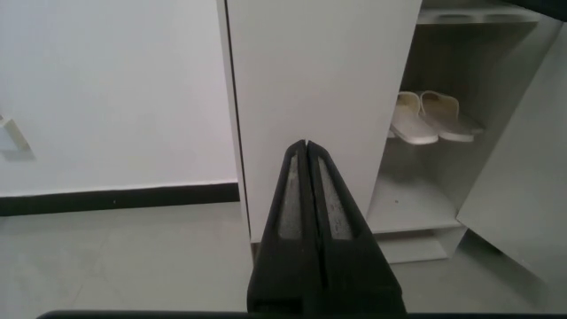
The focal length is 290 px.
Question: What's the distance to the shelf located at column 416, row 191 from the camera position? Round it. Tell me briefly. Not visible? Then just say None.
Answer: 28 in.

